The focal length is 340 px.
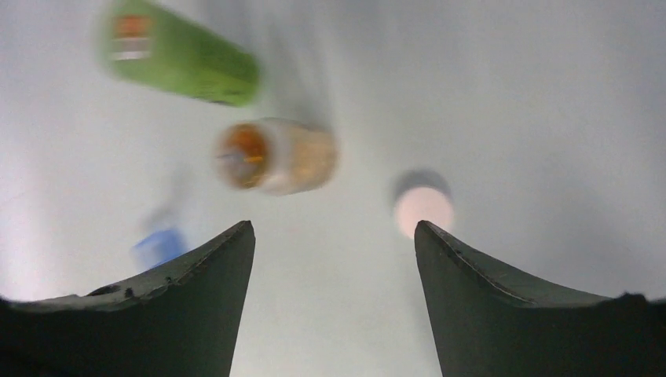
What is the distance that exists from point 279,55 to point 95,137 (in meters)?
0.23

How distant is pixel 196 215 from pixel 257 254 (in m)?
0.07

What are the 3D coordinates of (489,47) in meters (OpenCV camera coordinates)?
(0.105, -0.097, 0.229)

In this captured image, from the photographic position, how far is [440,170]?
24.5cm

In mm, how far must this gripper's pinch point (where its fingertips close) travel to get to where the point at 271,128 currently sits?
71

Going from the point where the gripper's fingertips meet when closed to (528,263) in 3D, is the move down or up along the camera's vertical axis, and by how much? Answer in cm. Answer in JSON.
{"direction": "down", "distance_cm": 3.3}

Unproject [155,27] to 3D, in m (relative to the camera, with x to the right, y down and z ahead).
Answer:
(-0.103, -0.093, 0.191)

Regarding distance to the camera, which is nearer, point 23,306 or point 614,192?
point 23,306

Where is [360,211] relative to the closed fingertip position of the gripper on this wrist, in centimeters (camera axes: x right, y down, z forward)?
(2.0, 0.0, 11.8)

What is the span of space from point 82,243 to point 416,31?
414 mm

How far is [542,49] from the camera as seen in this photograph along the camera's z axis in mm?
219

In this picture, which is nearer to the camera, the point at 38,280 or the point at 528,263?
the point at 528,263

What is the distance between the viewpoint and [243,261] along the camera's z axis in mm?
132

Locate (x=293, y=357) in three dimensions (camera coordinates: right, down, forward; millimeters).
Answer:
(-37, 148, 296)

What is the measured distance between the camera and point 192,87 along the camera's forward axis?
0.23 m

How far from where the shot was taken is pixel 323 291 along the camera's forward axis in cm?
28.3

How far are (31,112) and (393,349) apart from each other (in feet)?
1.57

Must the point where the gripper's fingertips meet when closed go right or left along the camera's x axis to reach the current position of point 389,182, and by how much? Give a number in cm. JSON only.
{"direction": "right", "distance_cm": 4.2}

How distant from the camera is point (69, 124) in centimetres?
37.6

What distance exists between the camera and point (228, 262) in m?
0.11

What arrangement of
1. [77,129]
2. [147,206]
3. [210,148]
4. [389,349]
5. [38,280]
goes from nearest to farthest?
[389,349], [210,148], [147,206], [77,129], [38,280]

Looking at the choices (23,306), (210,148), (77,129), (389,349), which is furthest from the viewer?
(77,129)

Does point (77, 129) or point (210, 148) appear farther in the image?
point (77, 129)

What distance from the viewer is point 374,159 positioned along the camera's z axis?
26.1 centimetres

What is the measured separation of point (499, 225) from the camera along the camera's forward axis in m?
0.23

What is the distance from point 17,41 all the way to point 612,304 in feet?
1.89

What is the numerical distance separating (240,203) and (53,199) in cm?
26.1
